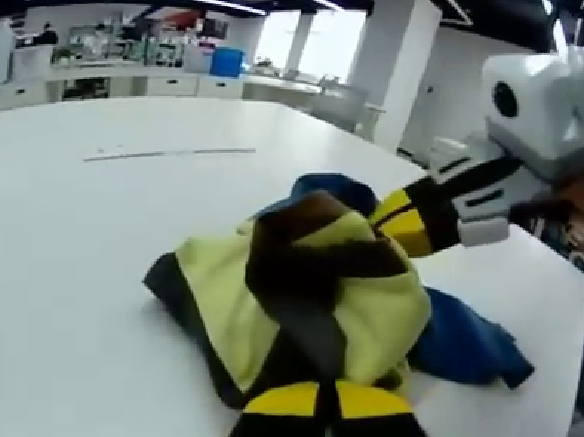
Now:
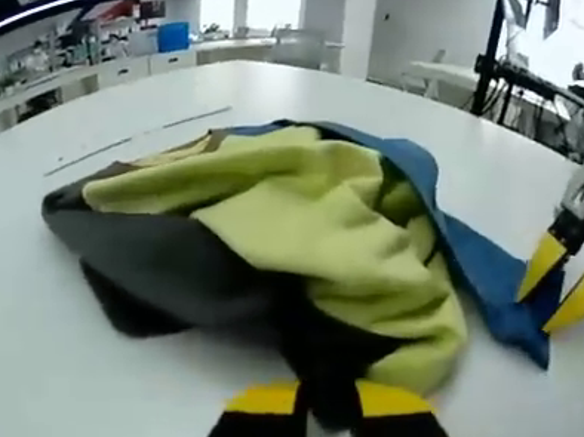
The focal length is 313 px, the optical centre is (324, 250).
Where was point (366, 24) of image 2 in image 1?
[410, 93]
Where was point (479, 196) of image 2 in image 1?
[448, 273]
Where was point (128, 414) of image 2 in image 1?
[105, 355]
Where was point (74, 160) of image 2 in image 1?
[111, 156]
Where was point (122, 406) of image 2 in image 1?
[103, 349]
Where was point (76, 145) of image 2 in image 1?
[115, 143]
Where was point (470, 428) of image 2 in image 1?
out of view
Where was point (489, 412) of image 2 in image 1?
hidden
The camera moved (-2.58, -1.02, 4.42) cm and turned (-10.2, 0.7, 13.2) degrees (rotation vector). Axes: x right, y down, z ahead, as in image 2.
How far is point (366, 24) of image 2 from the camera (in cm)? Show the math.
In image 1: (410, 93)
Lens distortion: too large to triangulate
Depth ≈ 369.4 cm
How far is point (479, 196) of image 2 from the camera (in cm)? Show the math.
In image 1: (448, 273)
Lens distortion: too large to triangulate
Depth ≈ 28.2 cm
